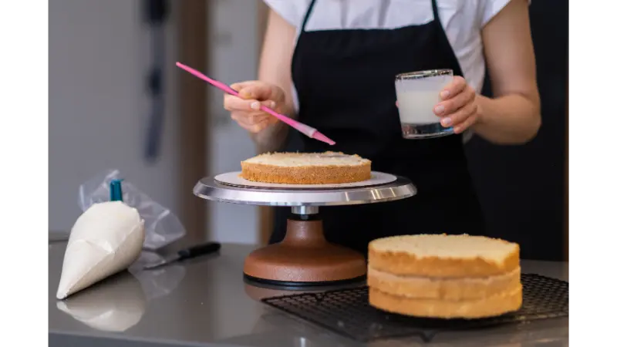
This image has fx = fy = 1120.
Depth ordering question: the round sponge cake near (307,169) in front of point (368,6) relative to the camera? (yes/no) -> yes
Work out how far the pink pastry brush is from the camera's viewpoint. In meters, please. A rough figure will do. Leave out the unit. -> 1.5
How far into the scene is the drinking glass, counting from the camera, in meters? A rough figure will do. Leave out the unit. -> 1.4
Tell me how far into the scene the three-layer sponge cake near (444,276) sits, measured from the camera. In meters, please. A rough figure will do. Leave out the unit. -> 1.2
